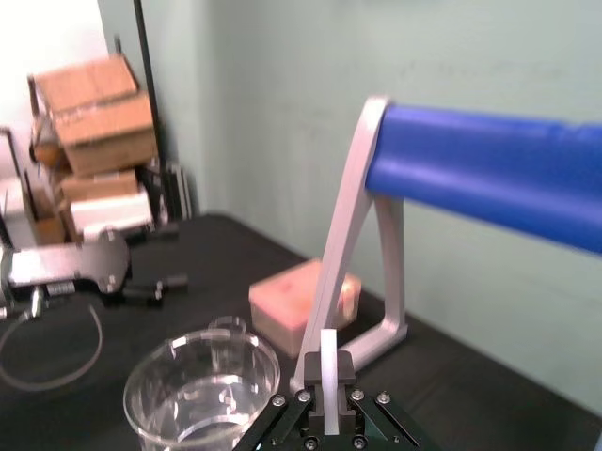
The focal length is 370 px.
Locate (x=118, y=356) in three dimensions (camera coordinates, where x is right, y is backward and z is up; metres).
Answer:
(-0.209, -0.414, -0.141)

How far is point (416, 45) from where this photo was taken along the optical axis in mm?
661

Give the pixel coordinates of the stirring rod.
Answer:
[328,369]

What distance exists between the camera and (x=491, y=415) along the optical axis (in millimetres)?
342

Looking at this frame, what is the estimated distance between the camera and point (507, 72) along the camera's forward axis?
0.56 m

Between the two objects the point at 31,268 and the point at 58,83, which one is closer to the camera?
the point at 31,268

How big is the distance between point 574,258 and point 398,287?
1.129 feet

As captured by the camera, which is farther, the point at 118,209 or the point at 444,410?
the point at 118,209

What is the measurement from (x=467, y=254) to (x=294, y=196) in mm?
533

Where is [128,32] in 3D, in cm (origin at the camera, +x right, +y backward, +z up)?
(-87.6, -182.2, 99.1)

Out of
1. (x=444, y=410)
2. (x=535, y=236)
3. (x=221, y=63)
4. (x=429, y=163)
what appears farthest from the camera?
(x=221, y=63)

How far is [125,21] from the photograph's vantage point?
71.31 inches

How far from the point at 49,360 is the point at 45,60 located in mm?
2250

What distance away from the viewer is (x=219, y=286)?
1.812 feet

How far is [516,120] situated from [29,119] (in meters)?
2.55

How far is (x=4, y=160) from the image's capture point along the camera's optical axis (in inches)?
80.66

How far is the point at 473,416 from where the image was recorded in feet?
1.12

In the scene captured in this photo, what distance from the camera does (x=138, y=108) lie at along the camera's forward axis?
1.59m
